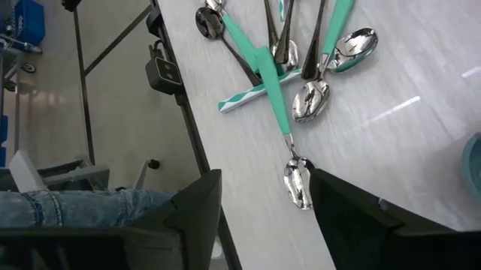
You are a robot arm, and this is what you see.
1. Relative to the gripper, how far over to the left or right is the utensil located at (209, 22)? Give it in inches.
left: 2.3
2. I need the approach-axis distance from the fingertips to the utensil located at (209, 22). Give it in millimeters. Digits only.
301
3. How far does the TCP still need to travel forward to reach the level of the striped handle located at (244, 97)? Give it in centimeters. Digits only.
21.8
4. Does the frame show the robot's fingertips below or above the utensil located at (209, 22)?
below
